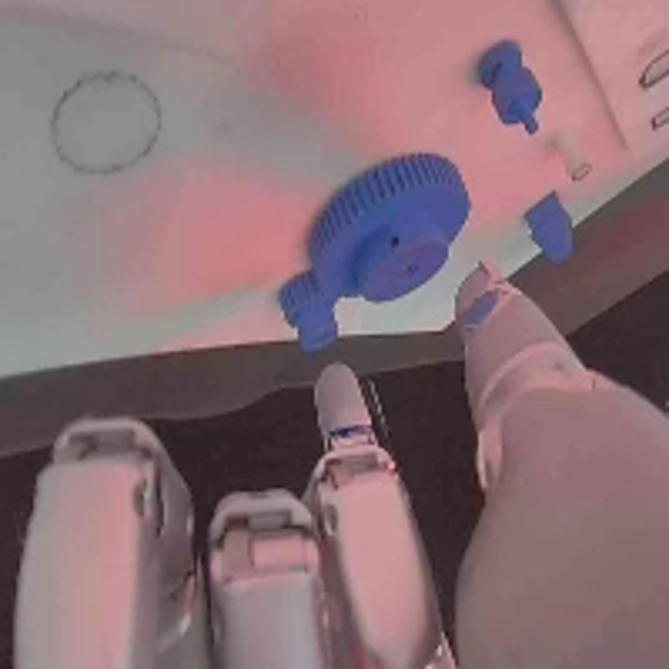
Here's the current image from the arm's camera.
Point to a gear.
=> [383, 242]
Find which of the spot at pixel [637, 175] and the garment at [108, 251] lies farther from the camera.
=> Garment not found
